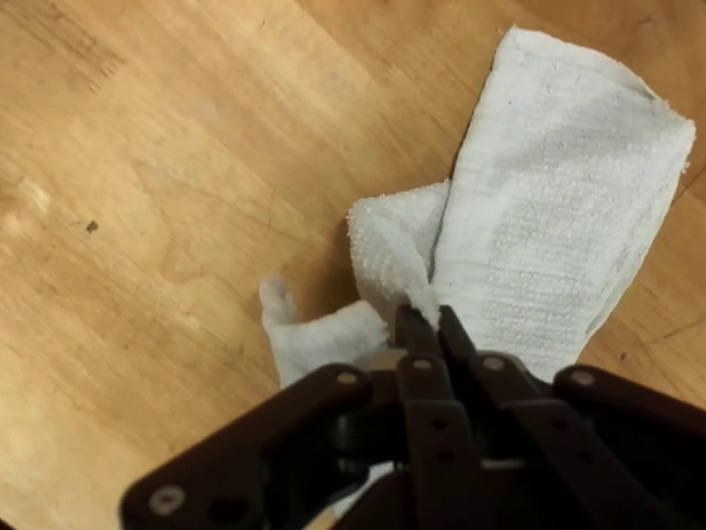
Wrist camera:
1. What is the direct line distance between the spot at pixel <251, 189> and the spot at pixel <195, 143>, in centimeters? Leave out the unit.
3.5
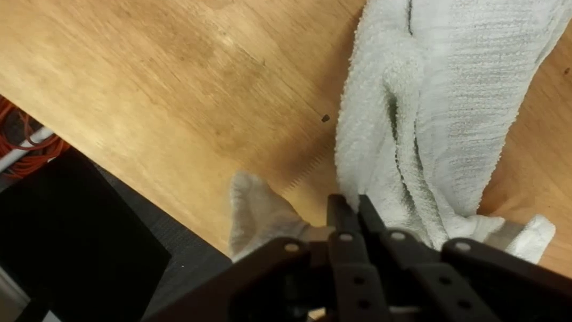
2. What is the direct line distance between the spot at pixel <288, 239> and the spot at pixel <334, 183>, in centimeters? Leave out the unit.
19.5
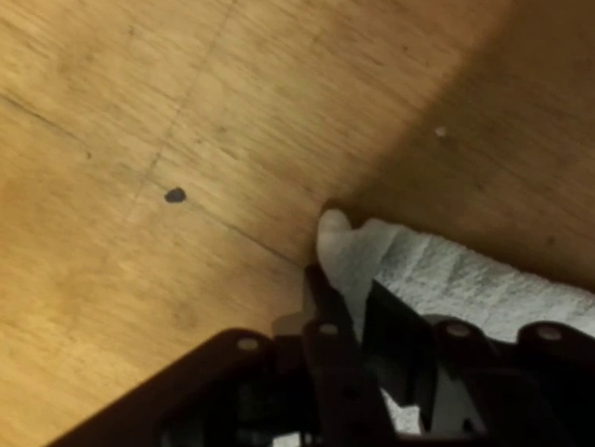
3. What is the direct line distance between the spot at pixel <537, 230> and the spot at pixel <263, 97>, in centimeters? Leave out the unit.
8.6
